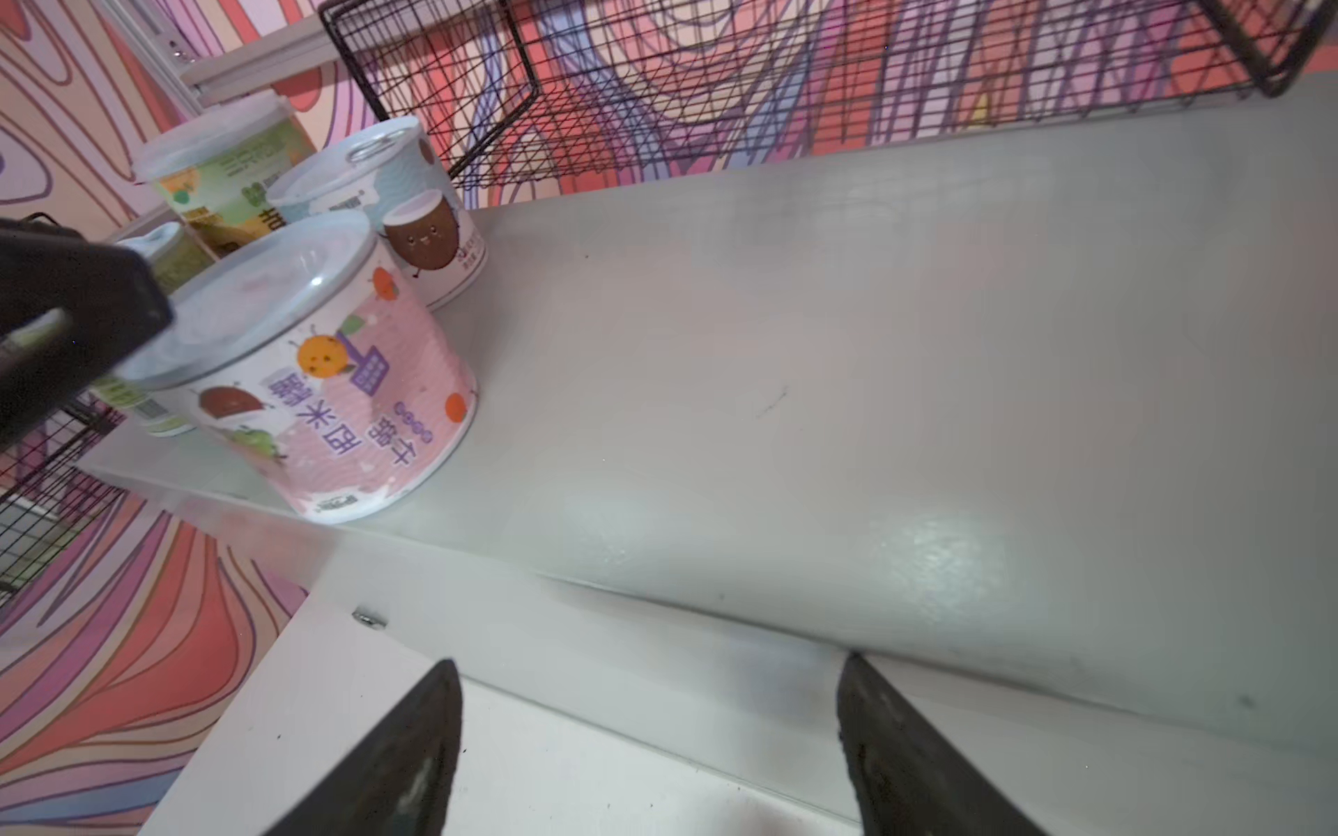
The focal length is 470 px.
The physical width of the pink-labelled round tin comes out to 9.4 cm.
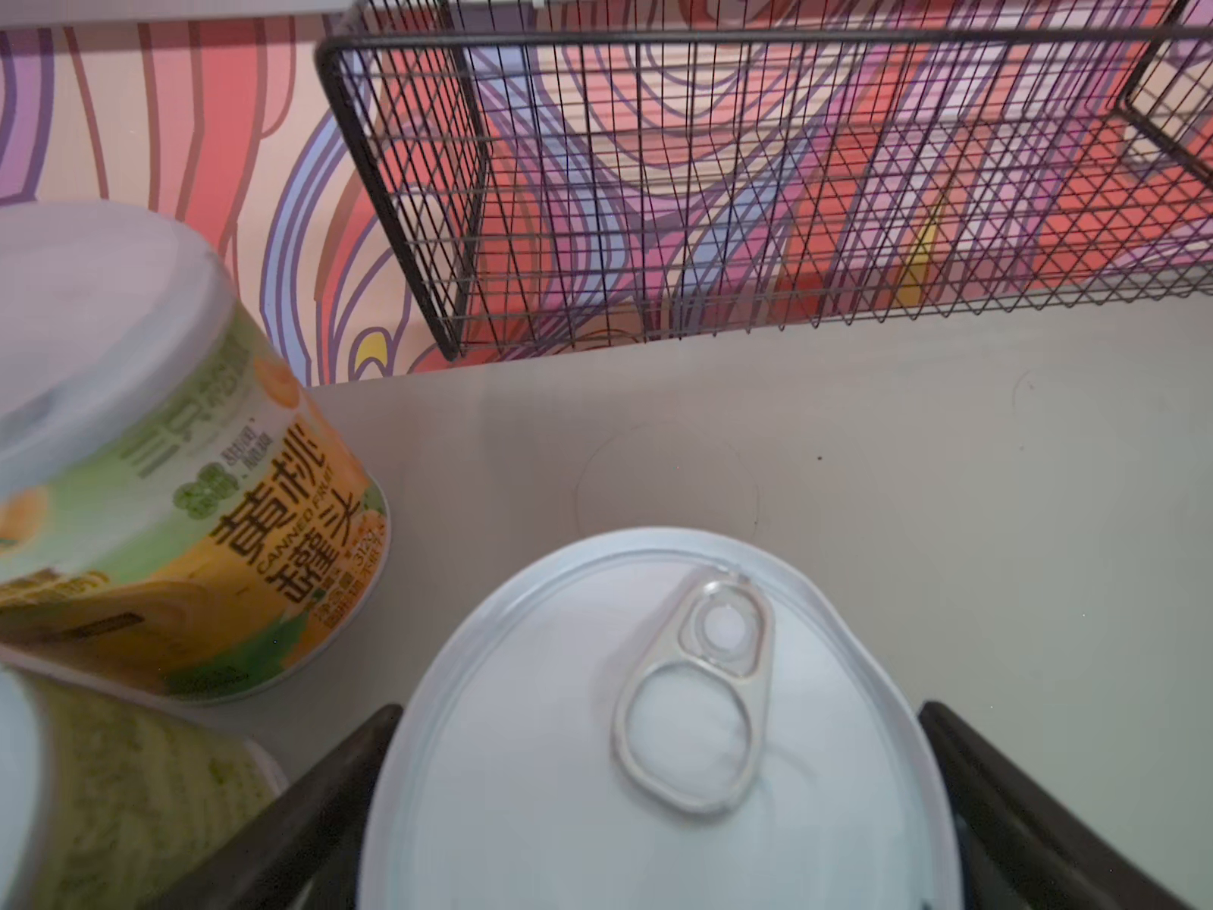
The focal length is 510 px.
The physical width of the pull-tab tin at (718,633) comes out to 2.1 cm.
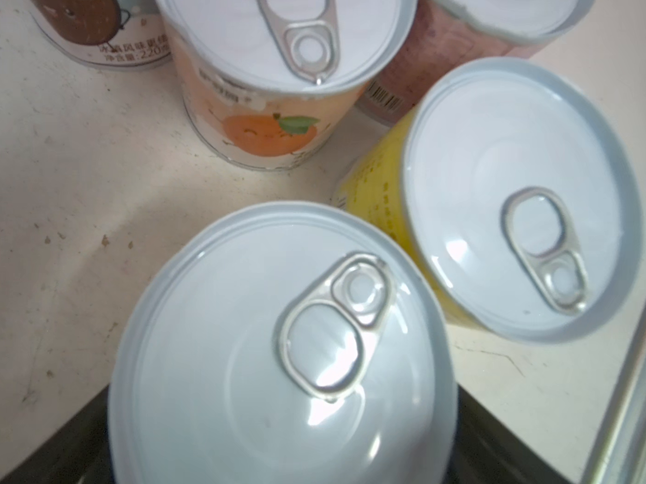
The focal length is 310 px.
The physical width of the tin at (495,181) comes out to 7.4 cm.
